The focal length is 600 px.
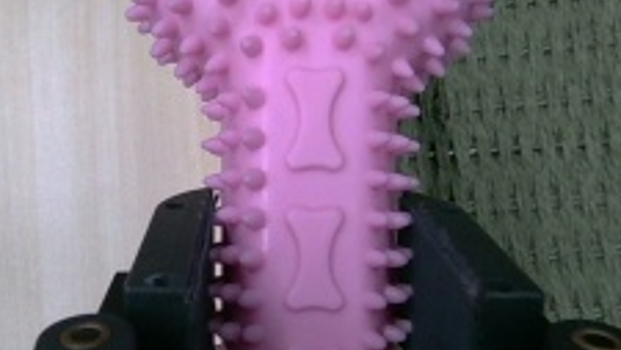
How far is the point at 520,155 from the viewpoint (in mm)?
292

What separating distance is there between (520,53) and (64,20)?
0.225 meters

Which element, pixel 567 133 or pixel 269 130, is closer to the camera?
pixel 269 130

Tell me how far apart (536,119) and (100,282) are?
0.718 ft

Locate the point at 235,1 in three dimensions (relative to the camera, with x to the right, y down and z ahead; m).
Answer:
(-0.010, -0.023, 0.079)

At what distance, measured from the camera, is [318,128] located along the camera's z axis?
0.253 feet

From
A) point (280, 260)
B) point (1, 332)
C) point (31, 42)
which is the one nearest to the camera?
point (280, 260)

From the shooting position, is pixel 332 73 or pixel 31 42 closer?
pixel 332 73

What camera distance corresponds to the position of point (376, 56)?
0.078 m

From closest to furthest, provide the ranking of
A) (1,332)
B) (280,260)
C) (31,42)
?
(280,260) → (1,332) → (31,42)

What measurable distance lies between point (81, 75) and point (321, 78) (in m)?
0.243

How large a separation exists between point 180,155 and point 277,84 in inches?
8.43

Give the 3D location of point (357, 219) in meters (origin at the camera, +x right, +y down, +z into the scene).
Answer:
(0.006, 0.006, 0.077)

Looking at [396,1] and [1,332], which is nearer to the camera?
[396,1]

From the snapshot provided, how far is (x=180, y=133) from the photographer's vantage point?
0.938 feet

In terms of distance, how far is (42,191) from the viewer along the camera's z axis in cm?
27.6

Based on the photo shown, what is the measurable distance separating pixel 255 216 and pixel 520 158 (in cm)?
23.9

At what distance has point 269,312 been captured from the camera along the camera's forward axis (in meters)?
0.076

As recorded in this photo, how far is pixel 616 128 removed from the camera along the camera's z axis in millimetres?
298

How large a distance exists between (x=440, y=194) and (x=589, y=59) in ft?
0.324

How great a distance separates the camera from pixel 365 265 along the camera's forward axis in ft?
0.254

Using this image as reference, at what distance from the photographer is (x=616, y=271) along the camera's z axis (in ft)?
0.937

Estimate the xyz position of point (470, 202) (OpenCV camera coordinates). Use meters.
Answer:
(0.073, 0.013, 0.286)
